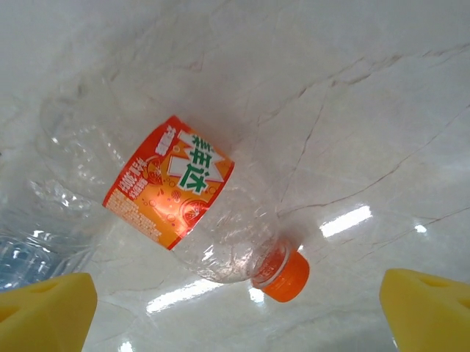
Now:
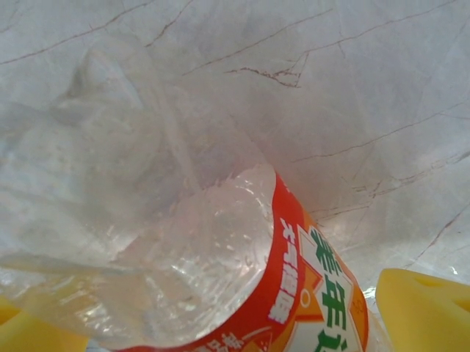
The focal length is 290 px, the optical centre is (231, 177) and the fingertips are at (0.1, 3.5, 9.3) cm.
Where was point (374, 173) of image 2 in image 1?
[254, 111]
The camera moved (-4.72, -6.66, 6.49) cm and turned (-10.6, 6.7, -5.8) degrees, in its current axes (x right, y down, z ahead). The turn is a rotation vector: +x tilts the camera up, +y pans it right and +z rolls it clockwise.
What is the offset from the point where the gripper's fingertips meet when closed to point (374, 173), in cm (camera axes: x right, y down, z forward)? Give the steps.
Same point in image 1: (254, 111)
Lens distortion: small
With the camera's turn undone = (254, 111) rotated by (10.6, -6.7, 5.8) degrees = (230, 53)
Parallax in x = 230 - 374 = -144 px
Pixels from centre = 230 - 231 = -1 px
Depth = (focal length * move right - pixels from centre * move ahead) / parallax = (290 * (-4.72) - (-1) * 6.49) / (-144) = (-1368.8 - (-6.49)) / (-144) = -1362.31 / (-144) = 9.5 cm
Right of the camera = (x - centre x) * depth / focal length = (374 - 231) * 9.5 / 290 = 4.7 cm
Down from the camera = (y - centre y) * depth / focal length = (173 - 177) * 9.5 / 290 = -0.1 cm
From the fingertips = (right, down, depth) - fingertips = (4.7, -0.1, 9.5) - (0.1, 3.5, 9.3) = (4.6, -3.6, 0.2) cm
If I closed now, would that point be between the fingertips? no
